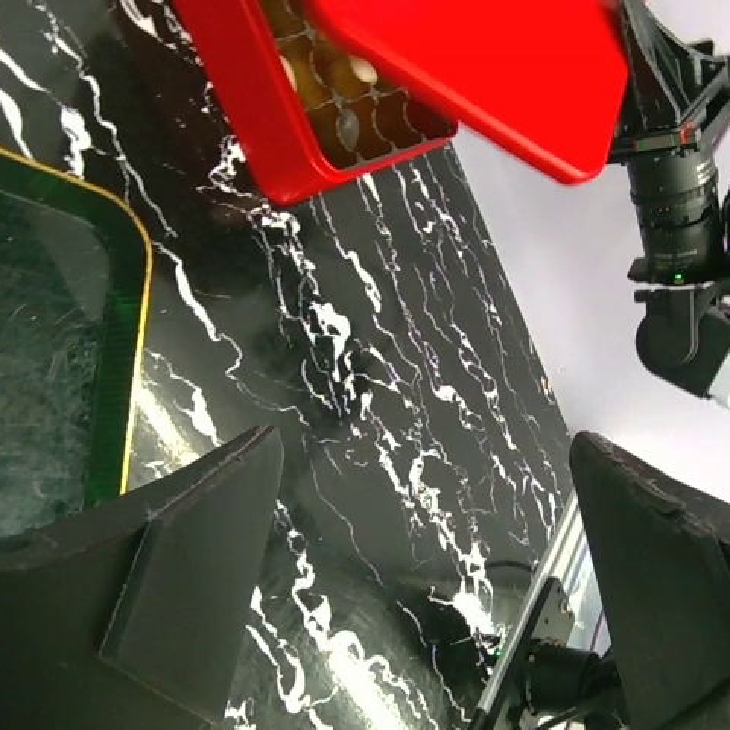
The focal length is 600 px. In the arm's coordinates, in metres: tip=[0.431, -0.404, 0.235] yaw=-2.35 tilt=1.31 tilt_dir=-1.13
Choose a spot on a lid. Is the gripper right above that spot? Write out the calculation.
Lid: at (531, 75)
Where the gripper would land: (63, 483)
Error right in the image: about 0.108 m
Error up in the image: about 0.204 m
Image right, in the arm's axes = (cos(yaw), sin(yaw)) = (cos(-2.35), sin(-2.35)) = (-0.703, -0.711)
Image up, in the arm's axes = (-sin(yaw), cos(yaw)) = (0.711, -0.703)
Move = error right * image right + error up * image up = 0.108 * (-0.703, -0.711) + 0.204 * (0.711, -0.703) = (0.069, -0.220) m
Goal = tip + move = (0.431, -0.404) + (0.069, -0.220) = (0.500, -0.624) m
Length of the move = sqrt(0.069^2 + (-0.220)^2) = 0.231 m
Lined up (within 0.02 m)? 0.231 >= 0.02, so no
